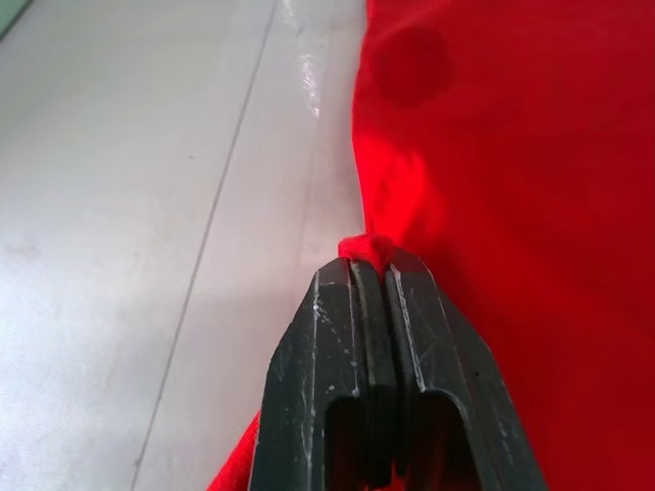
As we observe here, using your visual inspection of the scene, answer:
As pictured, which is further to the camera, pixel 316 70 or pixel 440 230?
pixel 316 70

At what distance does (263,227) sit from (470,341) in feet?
0.319

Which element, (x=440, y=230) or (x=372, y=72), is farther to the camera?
(x=372, y=72)

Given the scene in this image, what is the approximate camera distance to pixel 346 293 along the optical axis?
68 millimetres

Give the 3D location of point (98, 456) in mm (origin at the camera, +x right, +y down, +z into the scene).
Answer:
(-67, 62, 115)

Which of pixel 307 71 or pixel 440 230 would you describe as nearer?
pixel 440 230

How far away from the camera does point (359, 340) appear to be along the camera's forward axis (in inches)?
2.39

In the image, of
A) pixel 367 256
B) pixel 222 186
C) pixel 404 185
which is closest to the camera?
pixel 367 256

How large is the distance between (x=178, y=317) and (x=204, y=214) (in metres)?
0.042

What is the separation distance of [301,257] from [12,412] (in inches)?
4.14

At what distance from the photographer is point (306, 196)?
0.147 metres

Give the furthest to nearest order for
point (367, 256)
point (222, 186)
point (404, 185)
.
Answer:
point (222, 186) > point (404, 185) > point (367, 256)

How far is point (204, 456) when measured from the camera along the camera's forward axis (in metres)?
0.108

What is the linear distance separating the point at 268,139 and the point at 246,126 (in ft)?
0.047

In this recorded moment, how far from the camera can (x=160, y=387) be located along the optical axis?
12.3 centimetres

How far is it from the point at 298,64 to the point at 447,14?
2.62 inches

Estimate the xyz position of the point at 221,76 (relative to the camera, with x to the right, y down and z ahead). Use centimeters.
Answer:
(-5.0, -7.9, 18.7)

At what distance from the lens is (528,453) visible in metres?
0.051

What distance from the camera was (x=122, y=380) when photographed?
0.126m

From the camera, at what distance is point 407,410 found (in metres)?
0.056

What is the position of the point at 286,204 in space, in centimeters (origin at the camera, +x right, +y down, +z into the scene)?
(-1.5, -1.5, 14.8)

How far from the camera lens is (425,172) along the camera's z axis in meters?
0.115

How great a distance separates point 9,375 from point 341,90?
0.162m
